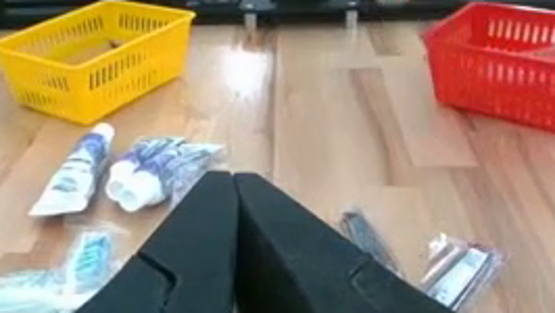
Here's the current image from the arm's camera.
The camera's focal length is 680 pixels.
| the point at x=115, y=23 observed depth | 63.6 centimetres |
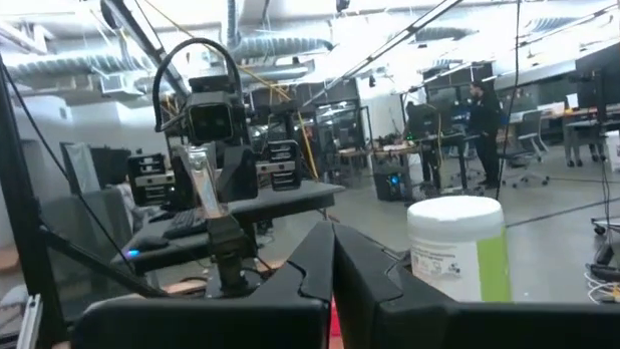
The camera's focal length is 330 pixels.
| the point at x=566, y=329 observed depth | 3.6 centimetres |
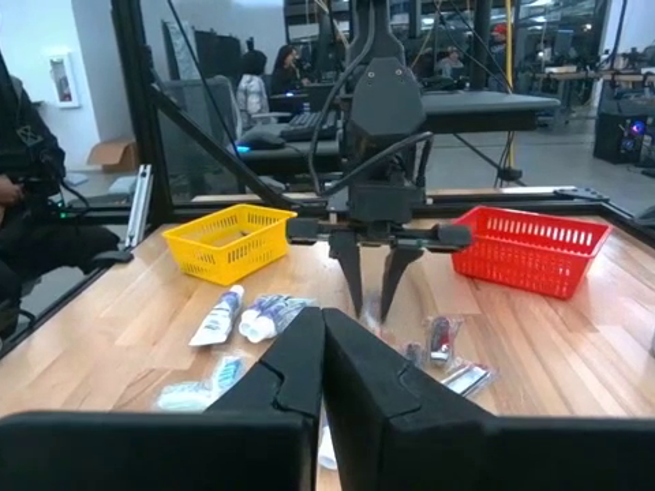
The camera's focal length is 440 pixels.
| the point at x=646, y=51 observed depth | 419.7 centimetres |
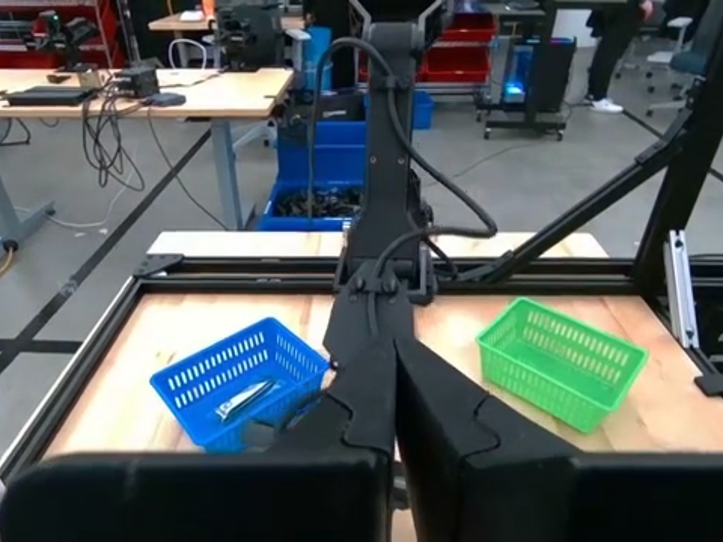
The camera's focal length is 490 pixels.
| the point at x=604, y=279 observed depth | 71.6 centimetres |
